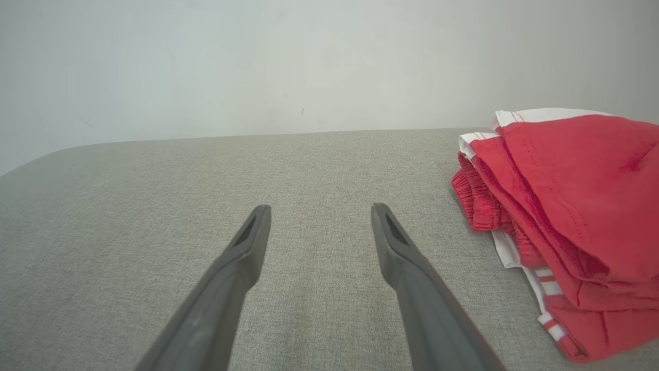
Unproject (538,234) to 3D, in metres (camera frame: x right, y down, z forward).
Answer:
(0.133, 0.019, 0.158)

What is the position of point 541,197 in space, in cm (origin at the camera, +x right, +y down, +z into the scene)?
(14.0, -0.4, 16.4)

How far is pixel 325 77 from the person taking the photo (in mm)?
530

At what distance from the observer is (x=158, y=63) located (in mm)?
544

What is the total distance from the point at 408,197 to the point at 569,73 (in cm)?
52.3

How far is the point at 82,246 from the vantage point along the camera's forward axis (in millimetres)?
231

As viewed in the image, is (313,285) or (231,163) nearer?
(313,285)

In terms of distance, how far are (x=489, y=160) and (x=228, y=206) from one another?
0.239m

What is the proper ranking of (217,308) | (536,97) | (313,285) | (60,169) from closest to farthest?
(217,308) → (313,285) → (60,169) → (536,97)

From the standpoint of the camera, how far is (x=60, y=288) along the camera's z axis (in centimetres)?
19.8

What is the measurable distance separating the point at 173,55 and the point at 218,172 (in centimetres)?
40.4

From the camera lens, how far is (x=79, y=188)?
0.318 m

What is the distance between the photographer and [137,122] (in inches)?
24.55

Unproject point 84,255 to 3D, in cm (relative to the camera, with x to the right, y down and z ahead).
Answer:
(-22.8, 4.7, 22.2)

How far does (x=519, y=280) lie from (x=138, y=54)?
76.8 centimetres

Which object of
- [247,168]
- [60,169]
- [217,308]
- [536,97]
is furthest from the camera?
[536,97]

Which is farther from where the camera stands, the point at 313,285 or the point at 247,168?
the point at 247,168

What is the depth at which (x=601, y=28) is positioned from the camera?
0.431 meters

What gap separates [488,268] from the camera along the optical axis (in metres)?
0.182

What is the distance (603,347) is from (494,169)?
4.81 inches

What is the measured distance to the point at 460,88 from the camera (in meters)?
0.517

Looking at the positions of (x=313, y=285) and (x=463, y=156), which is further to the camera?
(x=463, y=156)

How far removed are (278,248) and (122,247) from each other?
0.490 ft
